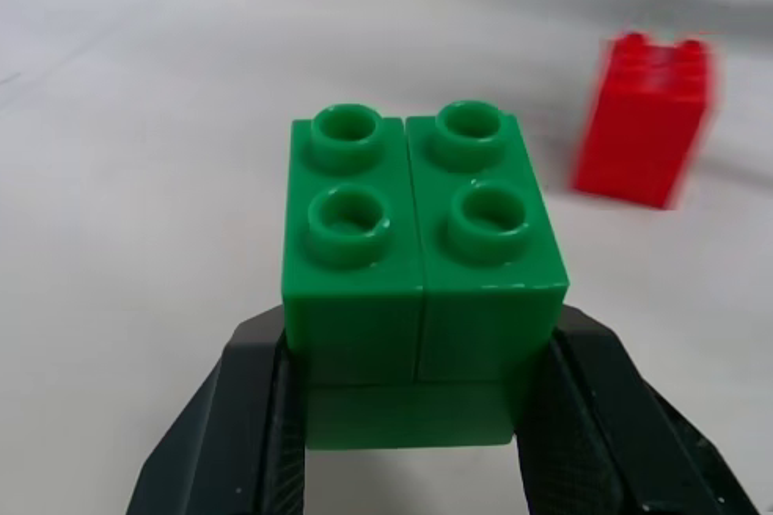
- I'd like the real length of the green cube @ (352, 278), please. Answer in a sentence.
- A ruler laid along the green cube @ (352, 278) would read about 39mm.
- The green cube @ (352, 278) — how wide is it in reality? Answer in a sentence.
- The breadth of the green cube @ (352, 278) is about 17mm.
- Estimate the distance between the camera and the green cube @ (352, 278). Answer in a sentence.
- The estimated depth of the green cube @ (352, 278) from the camera is 73mm.
